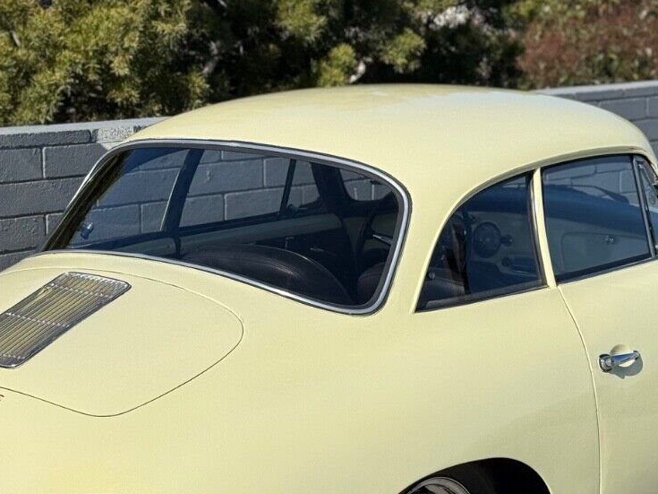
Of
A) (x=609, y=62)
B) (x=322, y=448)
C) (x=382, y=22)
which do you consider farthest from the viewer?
(x=609, y=62)

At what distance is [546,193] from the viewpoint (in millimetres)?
5135

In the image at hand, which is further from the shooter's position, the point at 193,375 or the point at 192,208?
the point at 192,208

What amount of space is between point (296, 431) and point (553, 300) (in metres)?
1.09

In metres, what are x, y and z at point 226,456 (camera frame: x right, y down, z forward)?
(-0.25, 0.50, 4.07)

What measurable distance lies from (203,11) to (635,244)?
4.70 meters

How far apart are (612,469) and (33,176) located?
8.63 feet

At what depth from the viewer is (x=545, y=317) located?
4856mm

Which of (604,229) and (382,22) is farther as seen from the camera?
(382,22)

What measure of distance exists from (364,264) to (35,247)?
209cm

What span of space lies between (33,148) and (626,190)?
7.50 feet

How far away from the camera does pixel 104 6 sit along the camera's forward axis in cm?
906

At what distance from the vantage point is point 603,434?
486cm

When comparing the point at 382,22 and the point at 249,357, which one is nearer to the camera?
the point at 249,357

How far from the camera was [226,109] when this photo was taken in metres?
5.54

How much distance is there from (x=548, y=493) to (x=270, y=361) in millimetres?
971

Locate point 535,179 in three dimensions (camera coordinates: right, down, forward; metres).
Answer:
(0.62, -0.20, 5.11)

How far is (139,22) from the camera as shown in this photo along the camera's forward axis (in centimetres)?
894

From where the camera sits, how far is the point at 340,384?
14.2 feet

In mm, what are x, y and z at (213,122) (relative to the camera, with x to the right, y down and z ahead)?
(-368, -396, 5424)

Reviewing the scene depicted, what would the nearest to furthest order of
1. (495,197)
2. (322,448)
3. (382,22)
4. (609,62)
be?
(322,448)
(495,197)
(382,22)
(609,62)

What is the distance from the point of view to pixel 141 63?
918 centimetres

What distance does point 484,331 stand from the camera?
185 inches
